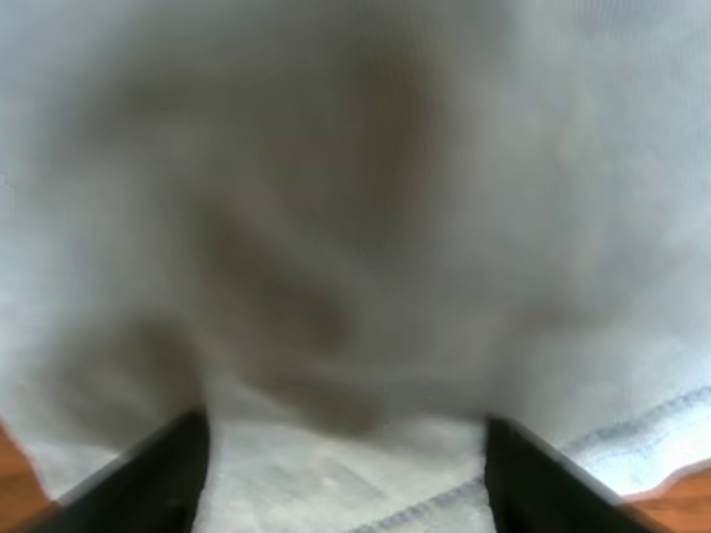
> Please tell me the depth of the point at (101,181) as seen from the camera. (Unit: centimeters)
About 7.7cm
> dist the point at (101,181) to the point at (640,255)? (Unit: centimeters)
About 9.3cm
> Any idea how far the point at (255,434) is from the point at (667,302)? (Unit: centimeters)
About 8.2cm
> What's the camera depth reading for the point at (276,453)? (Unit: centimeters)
About 9.7cm
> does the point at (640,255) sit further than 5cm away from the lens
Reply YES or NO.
YES
